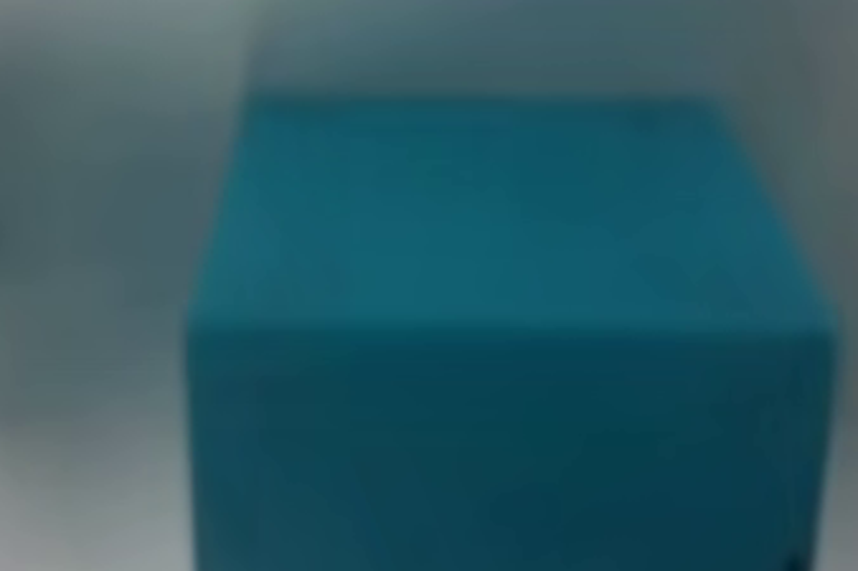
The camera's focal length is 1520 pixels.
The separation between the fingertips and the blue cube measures 2.9 centimeters.
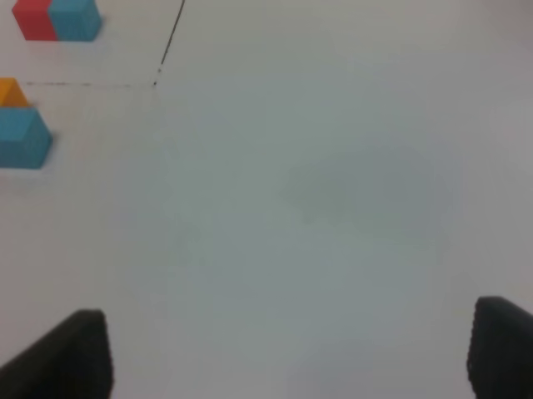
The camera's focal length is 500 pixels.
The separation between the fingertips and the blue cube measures 39.2 centimeters.
